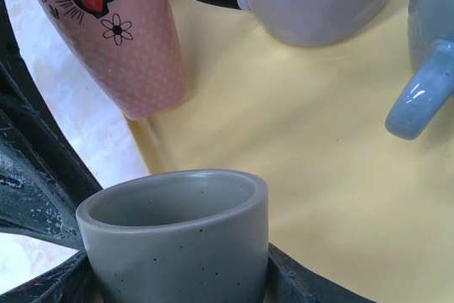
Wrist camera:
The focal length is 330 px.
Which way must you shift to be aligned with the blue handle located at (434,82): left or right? Right.
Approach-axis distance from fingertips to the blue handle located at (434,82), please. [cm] 2.3 cm.
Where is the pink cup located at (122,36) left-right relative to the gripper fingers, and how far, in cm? Left 3.4 cm.
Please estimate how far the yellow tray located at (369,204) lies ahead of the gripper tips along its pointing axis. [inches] 1.3 in.
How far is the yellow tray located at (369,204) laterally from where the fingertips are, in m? Right 0.098 m.
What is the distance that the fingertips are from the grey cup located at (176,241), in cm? 6.4 cm.
